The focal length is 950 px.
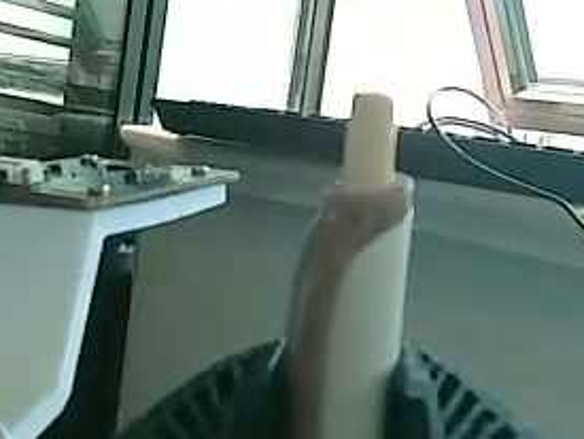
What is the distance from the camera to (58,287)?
16.5 cm

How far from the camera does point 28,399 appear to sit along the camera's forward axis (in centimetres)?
15.8

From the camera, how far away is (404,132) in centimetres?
52.0

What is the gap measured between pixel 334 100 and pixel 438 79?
0.147m

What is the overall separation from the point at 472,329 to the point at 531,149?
0.376 ft

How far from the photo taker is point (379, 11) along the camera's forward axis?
915mm

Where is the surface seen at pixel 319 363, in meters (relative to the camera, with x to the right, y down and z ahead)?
(0.003, 0.018, 0.120)

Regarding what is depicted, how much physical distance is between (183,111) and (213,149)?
0.032 m

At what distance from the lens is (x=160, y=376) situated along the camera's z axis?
740mm

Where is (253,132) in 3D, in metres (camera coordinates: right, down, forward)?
(-0.024, -0.055, 0.608)

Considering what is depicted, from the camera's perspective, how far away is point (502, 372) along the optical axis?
1.665 feet

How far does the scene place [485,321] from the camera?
0.515 m

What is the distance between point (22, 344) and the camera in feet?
0.537

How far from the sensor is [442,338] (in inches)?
21.17

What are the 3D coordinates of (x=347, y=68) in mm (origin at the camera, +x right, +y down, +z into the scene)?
(52, -143, 899)
